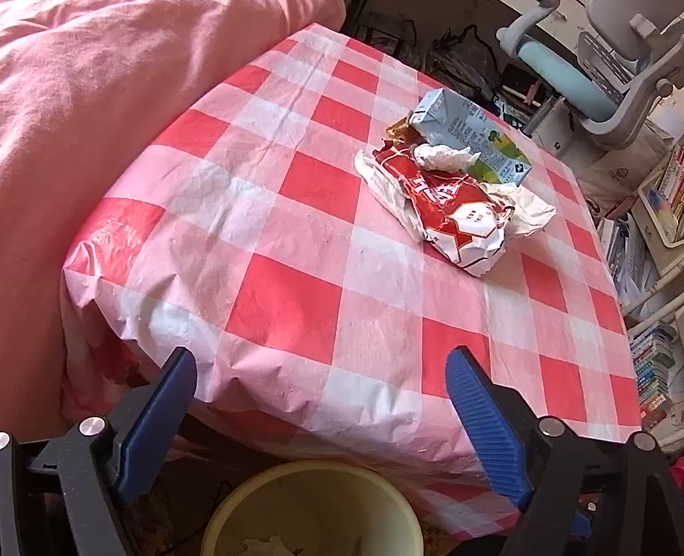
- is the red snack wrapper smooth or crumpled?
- it's crumpled up.
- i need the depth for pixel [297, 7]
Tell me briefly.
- Around 16.8 inches.
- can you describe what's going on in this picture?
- a gripper with two blue pads is facing a table covered in a checkered cloth, with some crumpled wrappers and a carton on it. there's pink fabric on the left and a round bin down below. an office-style chair and some cluttered shelves are off to the right.
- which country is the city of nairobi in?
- nairobi is in kenya.
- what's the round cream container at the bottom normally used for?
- it looks like a bin, so it's for throwing trash into.
